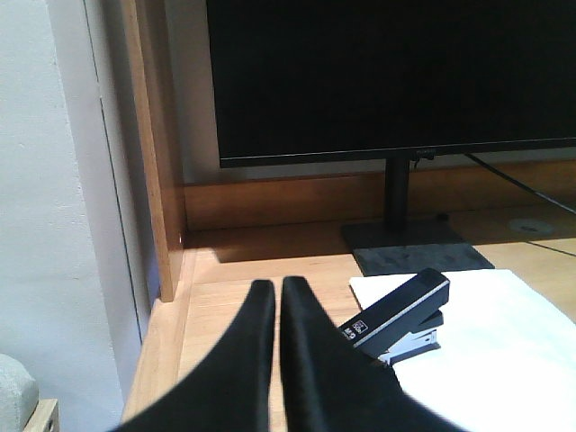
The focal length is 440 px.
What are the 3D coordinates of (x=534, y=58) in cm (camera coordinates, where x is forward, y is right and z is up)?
(55.2, 31.9, 17.3)

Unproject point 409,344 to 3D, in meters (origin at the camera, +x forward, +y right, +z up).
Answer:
(0.421, 0.126, -0.138)

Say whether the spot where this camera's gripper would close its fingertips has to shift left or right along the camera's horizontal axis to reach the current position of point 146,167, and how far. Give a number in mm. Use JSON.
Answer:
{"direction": "left", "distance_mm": 146}

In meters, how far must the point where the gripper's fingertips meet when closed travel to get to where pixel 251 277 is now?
0.495

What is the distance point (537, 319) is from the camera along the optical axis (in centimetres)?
48.6

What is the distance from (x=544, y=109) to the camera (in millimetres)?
571

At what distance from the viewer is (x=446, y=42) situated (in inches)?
21.18

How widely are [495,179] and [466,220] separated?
0.102 m

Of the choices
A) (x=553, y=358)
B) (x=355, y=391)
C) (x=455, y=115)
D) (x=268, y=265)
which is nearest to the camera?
(x=355, y=391)

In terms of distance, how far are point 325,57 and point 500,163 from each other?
44.2cm

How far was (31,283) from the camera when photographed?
525mm

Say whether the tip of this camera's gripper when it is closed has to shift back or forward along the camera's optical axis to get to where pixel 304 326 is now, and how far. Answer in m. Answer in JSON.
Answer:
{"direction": "back", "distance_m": 0.030}

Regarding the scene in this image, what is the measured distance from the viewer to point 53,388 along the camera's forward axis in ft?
1.891

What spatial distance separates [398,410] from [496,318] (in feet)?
1.626

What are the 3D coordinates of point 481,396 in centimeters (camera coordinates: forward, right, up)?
(38.6, 17.7, -17.1)

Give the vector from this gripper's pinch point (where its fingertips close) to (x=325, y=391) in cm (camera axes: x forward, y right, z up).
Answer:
(-5.3, 0.7, 0.1)

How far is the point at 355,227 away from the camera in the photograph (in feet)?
2.392

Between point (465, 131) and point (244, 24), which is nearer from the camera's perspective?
point (244, 24)

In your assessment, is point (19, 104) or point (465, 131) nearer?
point (19, 104)

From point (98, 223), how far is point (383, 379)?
1.691 ft

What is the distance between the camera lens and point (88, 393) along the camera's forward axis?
0.585 metres

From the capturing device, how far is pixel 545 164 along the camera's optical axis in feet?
2.593

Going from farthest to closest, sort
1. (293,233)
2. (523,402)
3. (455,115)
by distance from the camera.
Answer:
(293,233)
(455,115)
(523,402)

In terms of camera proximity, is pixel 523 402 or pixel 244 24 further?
pixel 244 24

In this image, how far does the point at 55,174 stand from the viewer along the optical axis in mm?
483

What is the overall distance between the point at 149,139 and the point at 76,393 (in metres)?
0.354

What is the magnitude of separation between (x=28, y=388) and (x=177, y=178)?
31.8cm
